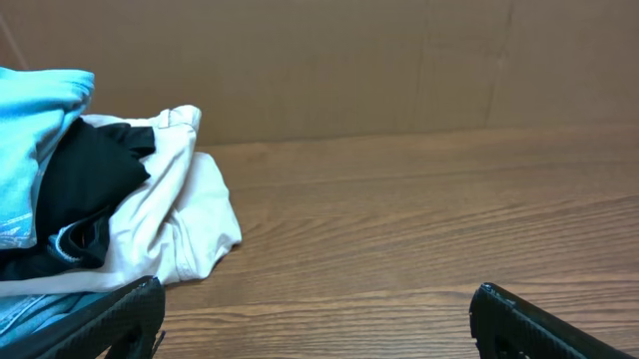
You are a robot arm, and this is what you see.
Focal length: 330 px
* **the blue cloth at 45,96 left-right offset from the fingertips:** left 10.4 inches
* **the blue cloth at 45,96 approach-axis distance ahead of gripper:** 9.5 inches
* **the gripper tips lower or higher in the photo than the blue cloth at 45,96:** lower
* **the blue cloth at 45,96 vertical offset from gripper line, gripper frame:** up 0.4 inches
